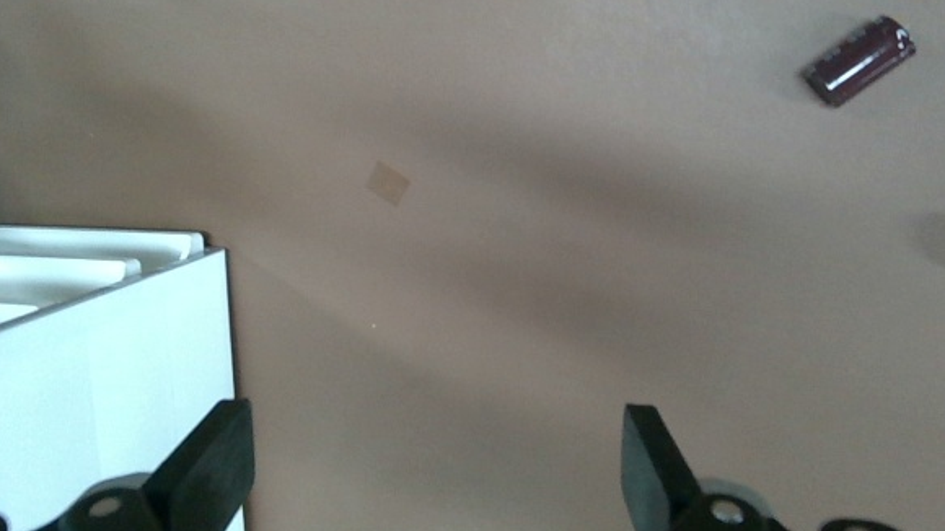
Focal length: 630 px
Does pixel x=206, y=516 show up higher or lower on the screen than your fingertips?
Lower.

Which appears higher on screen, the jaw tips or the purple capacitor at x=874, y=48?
The purple capacitor at x=874, y=48.

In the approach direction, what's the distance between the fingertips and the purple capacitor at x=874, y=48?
0.207 m.

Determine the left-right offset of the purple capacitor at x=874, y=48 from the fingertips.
0.236 m to the right.

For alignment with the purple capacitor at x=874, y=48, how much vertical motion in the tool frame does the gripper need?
0.117 m up.

